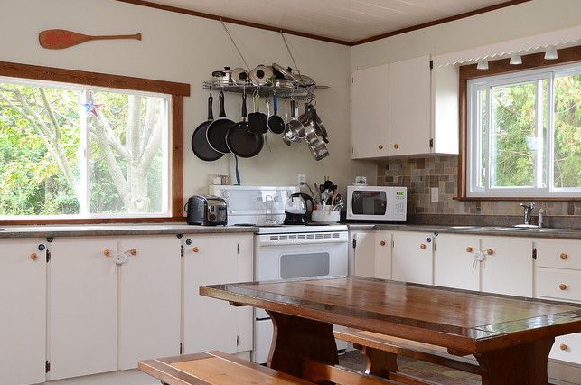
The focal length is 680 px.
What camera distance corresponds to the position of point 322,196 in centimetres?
533

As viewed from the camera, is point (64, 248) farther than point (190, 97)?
No

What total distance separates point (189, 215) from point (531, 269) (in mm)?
2223

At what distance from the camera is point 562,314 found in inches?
84.8

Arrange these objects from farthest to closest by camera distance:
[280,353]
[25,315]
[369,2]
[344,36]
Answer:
[344,36] > [369,2] > [25,315] > [280,353]

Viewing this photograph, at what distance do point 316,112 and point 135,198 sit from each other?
5.46 ft

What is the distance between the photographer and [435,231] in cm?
450

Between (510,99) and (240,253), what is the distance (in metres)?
2.24

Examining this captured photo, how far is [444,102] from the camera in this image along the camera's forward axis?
5.01 m

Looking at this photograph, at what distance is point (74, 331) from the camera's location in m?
3.76

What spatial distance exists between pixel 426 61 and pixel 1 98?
114 inches

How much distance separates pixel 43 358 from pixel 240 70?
2293 millimetres

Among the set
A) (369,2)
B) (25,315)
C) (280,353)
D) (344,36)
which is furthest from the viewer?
(344,36)

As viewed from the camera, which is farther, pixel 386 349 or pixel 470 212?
pixel 470 212

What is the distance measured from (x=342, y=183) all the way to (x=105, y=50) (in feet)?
7.14

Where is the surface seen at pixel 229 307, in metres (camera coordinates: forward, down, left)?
(4.31, 0.72, 0.38)

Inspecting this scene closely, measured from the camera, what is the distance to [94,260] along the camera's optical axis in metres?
3.82

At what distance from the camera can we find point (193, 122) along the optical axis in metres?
4.86

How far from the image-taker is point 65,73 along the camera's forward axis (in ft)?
14.2

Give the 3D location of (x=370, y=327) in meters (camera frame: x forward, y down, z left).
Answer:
(2.08, 0.41, -0.24)

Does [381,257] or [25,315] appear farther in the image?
[381,257]

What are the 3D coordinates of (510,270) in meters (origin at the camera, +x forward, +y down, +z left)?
(4.05, 0.47, -1.32)

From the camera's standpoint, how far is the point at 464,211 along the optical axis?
5.06m
